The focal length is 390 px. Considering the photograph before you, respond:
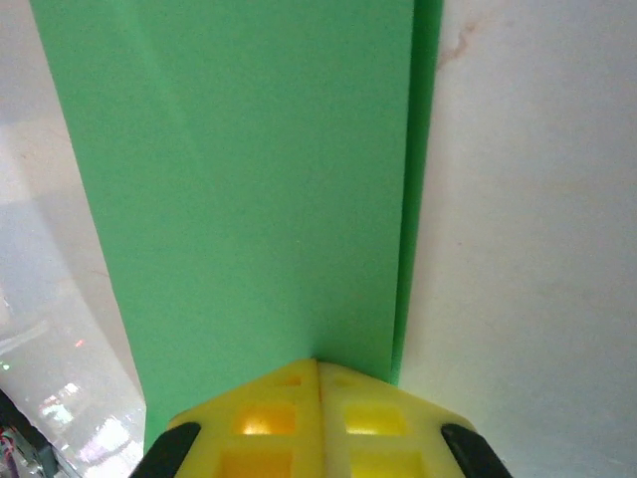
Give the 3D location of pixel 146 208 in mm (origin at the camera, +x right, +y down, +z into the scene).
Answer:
(-43, -8, 99)

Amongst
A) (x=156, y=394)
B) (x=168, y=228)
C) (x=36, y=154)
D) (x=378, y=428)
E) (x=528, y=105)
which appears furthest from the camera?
(x=156, y=394)

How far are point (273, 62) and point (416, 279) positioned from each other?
4.3cm

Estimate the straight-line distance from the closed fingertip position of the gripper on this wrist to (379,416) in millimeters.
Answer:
24

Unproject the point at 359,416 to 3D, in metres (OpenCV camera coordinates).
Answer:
(0.008, 0.033, 0.072)

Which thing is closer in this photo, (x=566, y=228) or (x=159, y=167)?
(x=566, y=228)

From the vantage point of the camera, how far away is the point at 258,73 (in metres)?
0.066

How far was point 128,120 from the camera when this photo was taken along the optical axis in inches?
3.48

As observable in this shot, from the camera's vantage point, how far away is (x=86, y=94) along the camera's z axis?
0.093 meters

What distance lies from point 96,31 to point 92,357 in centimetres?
14.3

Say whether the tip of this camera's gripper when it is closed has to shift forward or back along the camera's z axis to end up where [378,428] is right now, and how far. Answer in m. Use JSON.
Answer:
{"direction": "back", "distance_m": 0.021}

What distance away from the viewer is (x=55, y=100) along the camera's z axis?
102 millimetres

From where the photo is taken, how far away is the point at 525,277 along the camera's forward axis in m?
0.056

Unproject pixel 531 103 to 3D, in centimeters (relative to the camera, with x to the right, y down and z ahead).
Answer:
(2.6, -1.6, 4.7)

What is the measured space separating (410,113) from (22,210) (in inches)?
6.15

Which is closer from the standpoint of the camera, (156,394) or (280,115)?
(280,115)

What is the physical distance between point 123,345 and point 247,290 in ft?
0.272

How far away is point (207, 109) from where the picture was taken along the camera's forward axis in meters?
0.075

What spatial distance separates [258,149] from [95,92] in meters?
0.048

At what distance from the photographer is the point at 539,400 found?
0.063m

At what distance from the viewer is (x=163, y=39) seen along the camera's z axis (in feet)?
0.240

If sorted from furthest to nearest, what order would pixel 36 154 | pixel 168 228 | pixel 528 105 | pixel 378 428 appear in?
pixel 36 154 → pixel 168 228 → pixel 378 428 → pixel 528 105

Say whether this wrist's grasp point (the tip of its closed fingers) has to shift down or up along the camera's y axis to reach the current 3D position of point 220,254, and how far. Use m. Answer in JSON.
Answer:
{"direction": "up", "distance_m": 0.030}

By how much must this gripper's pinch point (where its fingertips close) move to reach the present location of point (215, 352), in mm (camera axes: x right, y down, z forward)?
(-30, -1, 17)

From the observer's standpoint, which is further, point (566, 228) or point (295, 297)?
point (295, 297)

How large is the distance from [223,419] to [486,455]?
0.134 ft

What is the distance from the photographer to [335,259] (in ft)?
0.243
